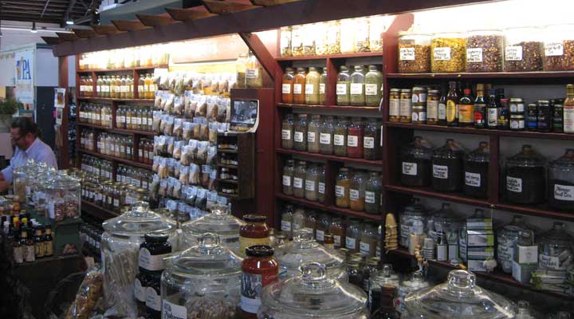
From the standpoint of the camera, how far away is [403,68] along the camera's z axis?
3877 millimetres

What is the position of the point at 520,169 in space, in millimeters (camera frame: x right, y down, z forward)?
(1301, 55, 3377)

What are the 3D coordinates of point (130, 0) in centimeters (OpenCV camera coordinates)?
(-280, -285, 1087)

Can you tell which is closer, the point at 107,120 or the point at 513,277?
the point at 513,277

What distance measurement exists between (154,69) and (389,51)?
3.66 meters

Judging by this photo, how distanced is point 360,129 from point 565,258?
1.66 meters

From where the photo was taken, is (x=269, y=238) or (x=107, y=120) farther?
(x=107, y=120)

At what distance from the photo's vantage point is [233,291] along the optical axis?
1.77m

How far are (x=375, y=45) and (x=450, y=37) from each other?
0.67 m

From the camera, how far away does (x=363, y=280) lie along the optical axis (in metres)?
2.47

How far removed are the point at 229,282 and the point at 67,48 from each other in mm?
7318

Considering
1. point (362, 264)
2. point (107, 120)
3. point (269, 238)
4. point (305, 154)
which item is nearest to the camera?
point (269, 238)

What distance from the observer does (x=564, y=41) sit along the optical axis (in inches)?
123

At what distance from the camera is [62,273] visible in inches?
150

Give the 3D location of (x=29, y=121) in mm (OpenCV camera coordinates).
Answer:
(-2452, -361, 5793)

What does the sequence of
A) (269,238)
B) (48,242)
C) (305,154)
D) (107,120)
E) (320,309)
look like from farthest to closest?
1. (107,120)
2. (305,154)
3. (48,242)
4. (269,238)
5. (320,309)

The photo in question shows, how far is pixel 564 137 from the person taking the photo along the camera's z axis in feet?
10.2

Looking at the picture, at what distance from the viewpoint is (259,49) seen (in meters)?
4.84

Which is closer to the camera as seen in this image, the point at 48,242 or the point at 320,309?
the point at 320,309

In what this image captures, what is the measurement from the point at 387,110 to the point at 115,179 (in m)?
4.77

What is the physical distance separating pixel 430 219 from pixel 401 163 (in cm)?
42

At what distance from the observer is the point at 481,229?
3537 mm

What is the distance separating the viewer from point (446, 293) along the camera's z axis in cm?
144
